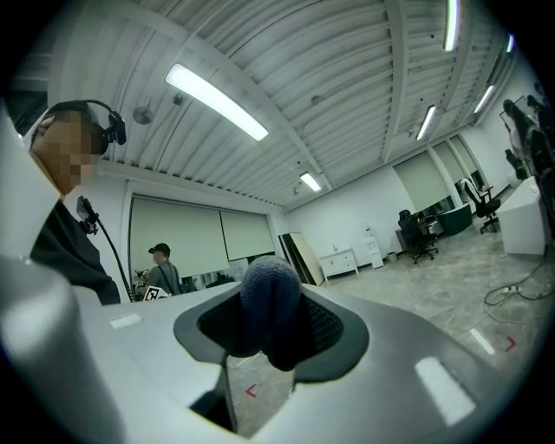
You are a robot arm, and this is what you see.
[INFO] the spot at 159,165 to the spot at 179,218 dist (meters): 1.04
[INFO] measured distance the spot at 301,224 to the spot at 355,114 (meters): 3.85
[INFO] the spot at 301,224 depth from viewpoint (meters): 4.97
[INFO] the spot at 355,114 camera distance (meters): 1.72
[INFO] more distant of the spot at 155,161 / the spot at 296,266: spot at 296,266
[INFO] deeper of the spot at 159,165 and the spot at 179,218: spot at 179,218
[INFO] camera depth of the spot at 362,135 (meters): 2.27
